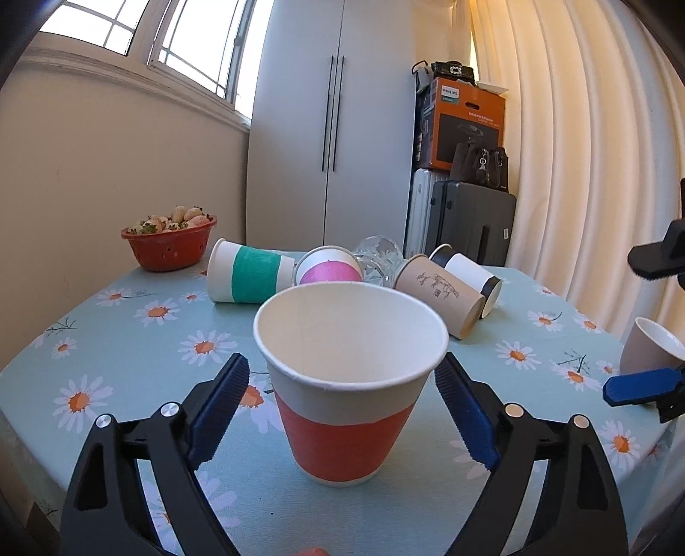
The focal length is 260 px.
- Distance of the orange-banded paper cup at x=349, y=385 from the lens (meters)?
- Looks like 0.07 m.
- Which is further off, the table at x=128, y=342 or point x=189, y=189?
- Point x=189, y=189 is the farther one.
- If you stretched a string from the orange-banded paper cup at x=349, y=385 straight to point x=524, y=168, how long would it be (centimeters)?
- I get 137 cm.
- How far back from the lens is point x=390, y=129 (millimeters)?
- The camera is 1383 mm from point x=390, y=129.
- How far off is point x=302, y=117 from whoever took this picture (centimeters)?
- Approximately 135 cm.
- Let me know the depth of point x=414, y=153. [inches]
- Close to 57 in.
